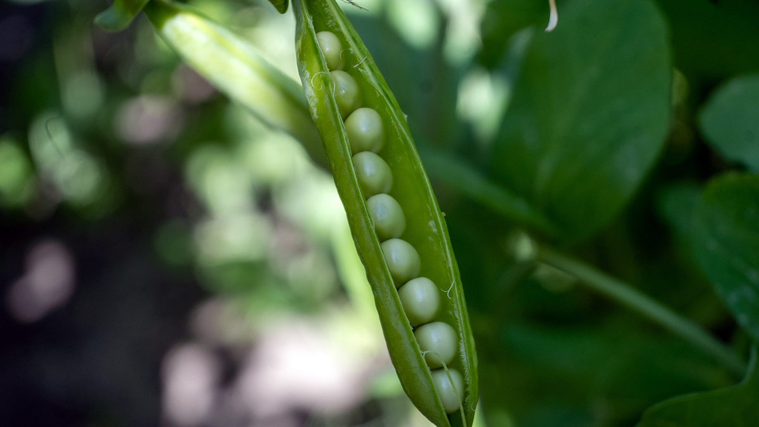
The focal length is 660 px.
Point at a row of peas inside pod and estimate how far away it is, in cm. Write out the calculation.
Pixel: (392, 229)
Edges: (326, 31), (456, 408)
Span in pixels = √((456 − 326)² + (408 − 31)²) = 399 px
Real span ≈ 7.2 cm
Depth = focal length × real span ÷ span in pixels = 660 × 7.2 ÷ 399 = 11.9 cm
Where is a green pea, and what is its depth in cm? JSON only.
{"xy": [401, 260], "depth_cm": 11.9}
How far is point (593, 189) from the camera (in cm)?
16.0
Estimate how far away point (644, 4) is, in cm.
15.1
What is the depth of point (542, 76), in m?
0.165
